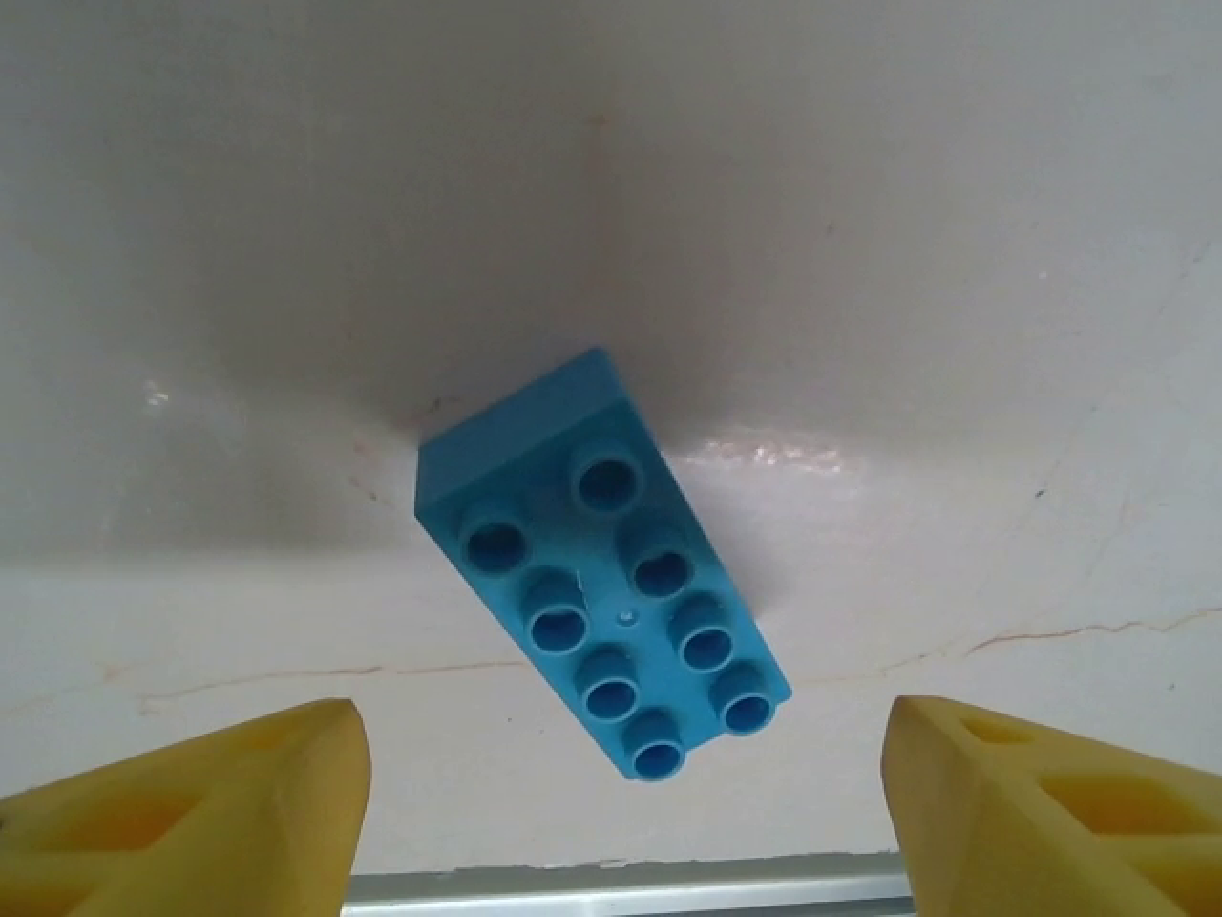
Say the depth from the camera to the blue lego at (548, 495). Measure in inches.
3.8 inches
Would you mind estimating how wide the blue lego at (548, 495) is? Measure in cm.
3.0 centimetres
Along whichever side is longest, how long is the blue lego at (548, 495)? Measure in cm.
6.3 centimetres
